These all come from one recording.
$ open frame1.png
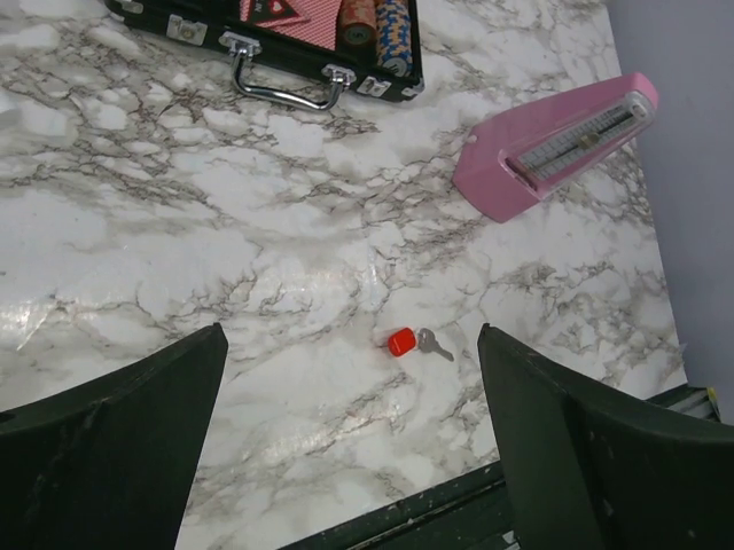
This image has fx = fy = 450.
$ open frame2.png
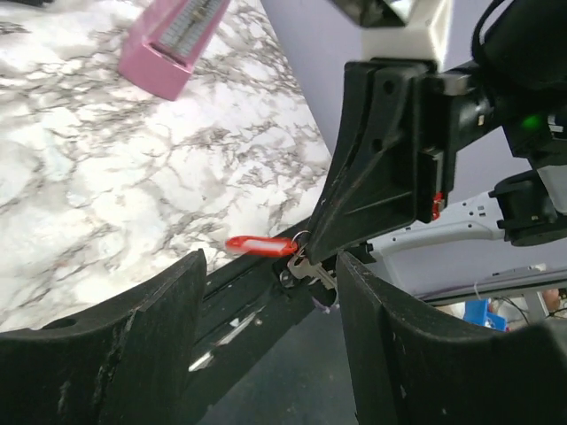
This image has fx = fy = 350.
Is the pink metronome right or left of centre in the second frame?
left
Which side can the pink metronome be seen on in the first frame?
right
